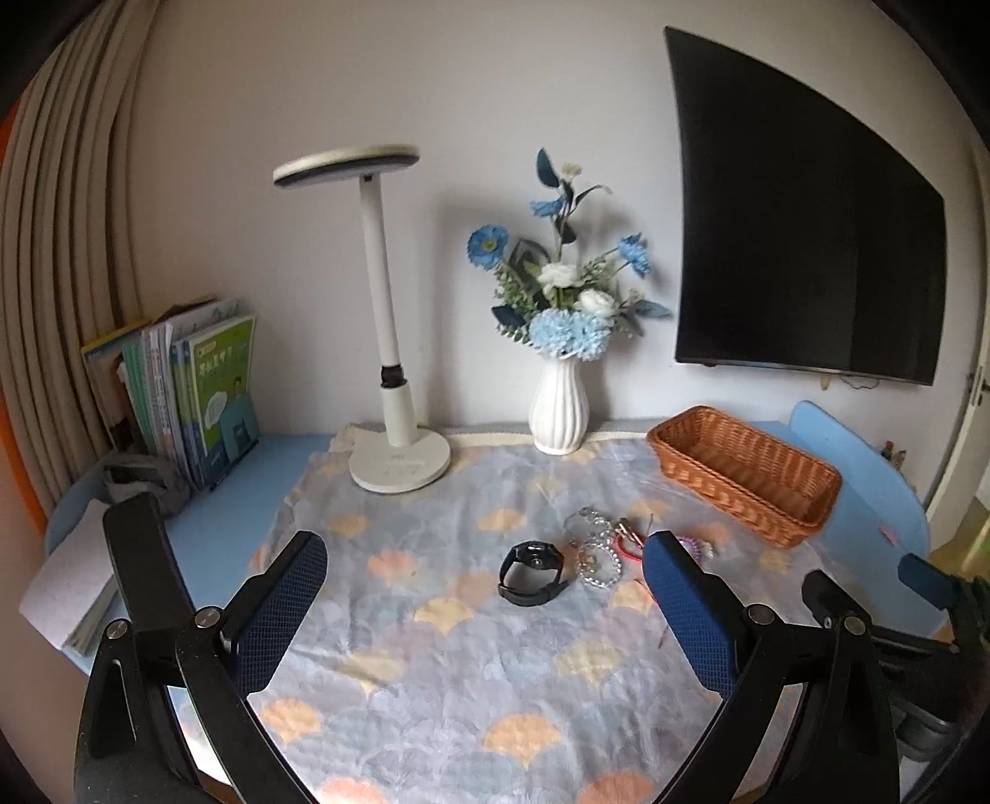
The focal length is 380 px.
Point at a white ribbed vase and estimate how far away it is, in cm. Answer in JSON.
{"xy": [558, 411], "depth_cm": 54.7}
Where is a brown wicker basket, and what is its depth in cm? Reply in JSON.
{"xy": [778, 490], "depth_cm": 44.4}
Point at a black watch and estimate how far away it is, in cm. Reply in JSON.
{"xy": [531, 554], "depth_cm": 37.7}
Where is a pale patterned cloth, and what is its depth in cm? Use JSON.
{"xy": [414, 688], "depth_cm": 26.2}
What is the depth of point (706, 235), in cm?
43.1
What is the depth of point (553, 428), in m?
0.557
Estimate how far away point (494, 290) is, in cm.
57.9
